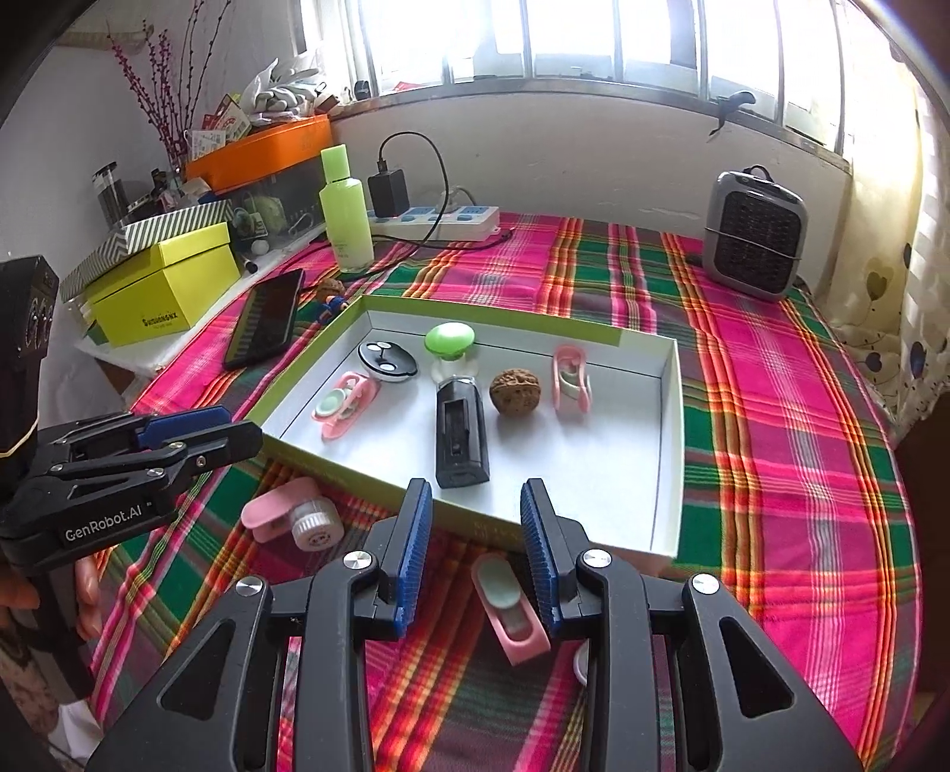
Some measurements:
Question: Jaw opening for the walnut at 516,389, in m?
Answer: about 0.030 m

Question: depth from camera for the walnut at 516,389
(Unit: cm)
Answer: about 20.9 cm

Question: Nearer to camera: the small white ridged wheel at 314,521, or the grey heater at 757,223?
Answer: the small white ridged wheel

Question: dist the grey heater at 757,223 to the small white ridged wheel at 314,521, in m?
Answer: about 0.448 m

